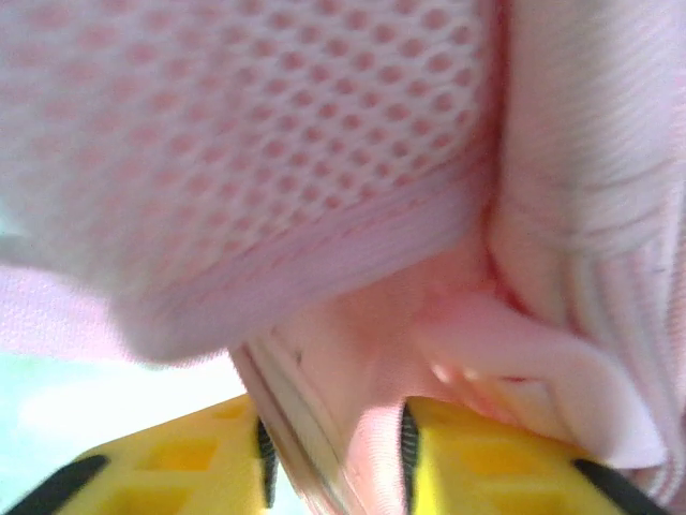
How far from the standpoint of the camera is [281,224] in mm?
70

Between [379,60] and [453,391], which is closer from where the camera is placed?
[379,60]

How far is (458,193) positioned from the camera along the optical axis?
0.07 metres

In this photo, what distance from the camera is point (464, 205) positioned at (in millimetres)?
74

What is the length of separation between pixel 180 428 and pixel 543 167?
7.3cm

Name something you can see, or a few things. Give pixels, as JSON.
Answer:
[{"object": "mesh panel", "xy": [268, 118]}]

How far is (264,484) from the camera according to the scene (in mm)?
89

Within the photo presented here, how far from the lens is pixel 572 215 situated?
0.210ft

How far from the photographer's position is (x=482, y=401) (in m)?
0.08

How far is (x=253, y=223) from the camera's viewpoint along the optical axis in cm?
6.8

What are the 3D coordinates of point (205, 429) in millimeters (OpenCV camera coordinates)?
(-23, 30, 74)

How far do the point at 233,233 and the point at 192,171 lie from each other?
1.1 cm

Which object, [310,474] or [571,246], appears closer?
[571,246]

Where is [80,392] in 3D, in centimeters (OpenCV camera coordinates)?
(-8.5, 4.4, 13.9)

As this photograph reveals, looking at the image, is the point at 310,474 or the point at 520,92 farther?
the point at 310,474

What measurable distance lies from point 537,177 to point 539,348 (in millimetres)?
27

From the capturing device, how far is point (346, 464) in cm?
8.9
